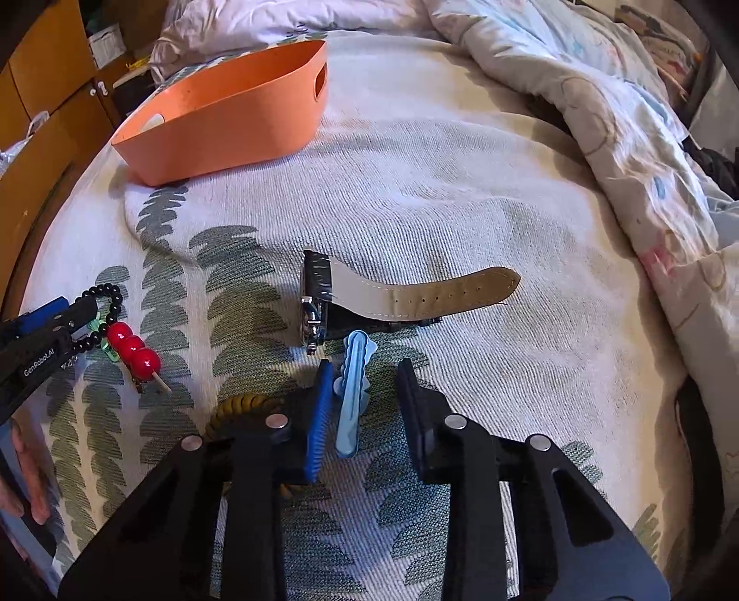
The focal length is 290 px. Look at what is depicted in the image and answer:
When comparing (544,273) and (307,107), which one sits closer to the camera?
(544,273)

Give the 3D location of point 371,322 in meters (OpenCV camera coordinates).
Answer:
(0.003, 0.012, 0.134)

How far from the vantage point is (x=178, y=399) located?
124 millimetres

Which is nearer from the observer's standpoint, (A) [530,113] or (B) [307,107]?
(B) [307,107]

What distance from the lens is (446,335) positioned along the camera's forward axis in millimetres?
134

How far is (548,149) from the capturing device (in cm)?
20.6

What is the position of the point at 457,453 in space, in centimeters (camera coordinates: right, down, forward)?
(2.5, 4.3, 6.7)

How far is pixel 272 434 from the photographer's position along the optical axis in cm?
7.0

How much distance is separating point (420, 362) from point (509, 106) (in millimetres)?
328

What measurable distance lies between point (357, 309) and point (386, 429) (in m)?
0.051

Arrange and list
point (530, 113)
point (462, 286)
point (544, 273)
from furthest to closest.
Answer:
point (530, 113) → point (544, 273) → point (462, 286)

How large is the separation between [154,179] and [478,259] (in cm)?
26.9

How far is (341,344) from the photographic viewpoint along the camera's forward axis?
0.132 m

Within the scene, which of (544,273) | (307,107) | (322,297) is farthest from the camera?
(307,107)

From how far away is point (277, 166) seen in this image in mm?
194

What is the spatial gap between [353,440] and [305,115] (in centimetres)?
20.3

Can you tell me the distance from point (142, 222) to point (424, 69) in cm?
39.9

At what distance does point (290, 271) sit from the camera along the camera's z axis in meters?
0.146

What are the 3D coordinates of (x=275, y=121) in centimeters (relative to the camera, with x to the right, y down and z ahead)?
(-6.0, -11.8, 16.0)

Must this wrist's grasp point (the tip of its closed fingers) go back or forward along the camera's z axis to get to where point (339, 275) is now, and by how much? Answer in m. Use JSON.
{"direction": "back", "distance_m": 0.019}

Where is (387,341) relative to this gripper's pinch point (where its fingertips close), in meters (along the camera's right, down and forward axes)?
(0.009, -0.016, 0.001)

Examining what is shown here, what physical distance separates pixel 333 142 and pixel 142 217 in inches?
6.47

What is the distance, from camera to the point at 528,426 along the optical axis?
0.104 m

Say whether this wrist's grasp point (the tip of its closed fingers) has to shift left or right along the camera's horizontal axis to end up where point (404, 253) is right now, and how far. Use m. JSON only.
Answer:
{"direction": "right", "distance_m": 0.019}

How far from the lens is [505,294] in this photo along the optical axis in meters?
0.108

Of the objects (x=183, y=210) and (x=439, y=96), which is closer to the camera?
(x=183, y=210)

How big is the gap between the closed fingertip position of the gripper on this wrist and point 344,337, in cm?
2.0
